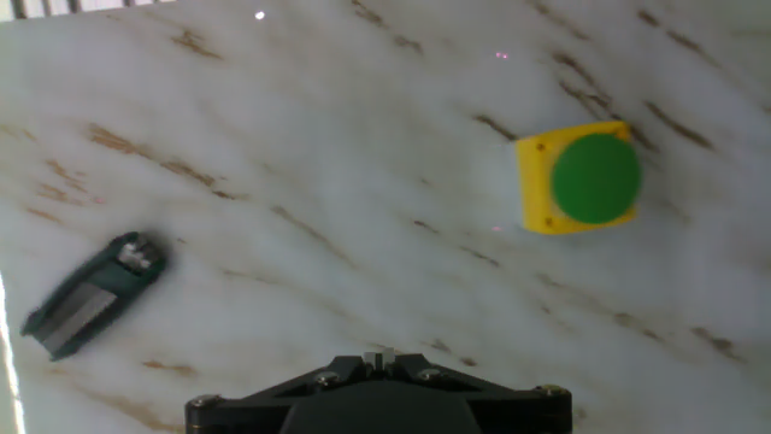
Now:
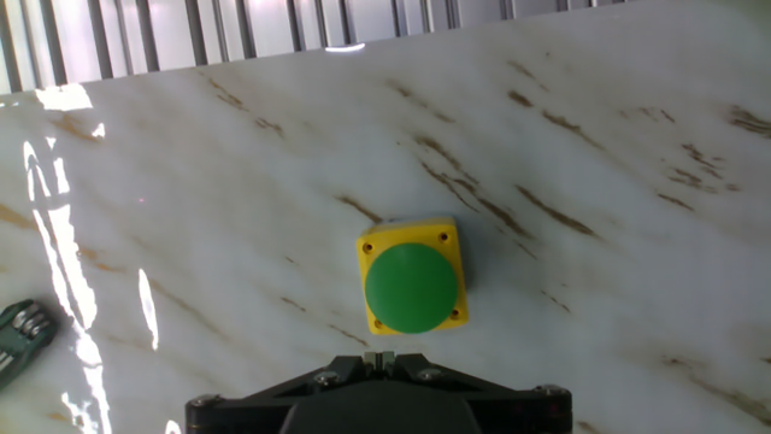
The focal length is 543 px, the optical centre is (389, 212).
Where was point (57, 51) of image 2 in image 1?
out of view
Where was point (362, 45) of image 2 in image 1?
out of view
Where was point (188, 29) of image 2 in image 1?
out of view
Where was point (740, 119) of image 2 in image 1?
out of view
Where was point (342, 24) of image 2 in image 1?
out of view
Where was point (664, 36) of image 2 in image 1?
out of view
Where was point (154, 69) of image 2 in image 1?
out of view
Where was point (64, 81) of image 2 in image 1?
out of view
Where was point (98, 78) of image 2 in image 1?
out of view
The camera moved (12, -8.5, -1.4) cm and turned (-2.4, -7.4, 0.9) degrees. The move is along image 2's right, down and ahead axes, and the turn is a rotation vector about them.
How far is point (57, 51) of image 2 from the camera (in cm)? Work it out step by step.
Same point in image 1: out of view, so can't triangulate
Depth by eye ≈ 44.2 cm
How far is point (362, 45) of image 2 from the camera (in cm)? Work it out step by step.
Same point in image 1: out of view, so can't triangulate
Depth by eye ≈ 41.8 cm
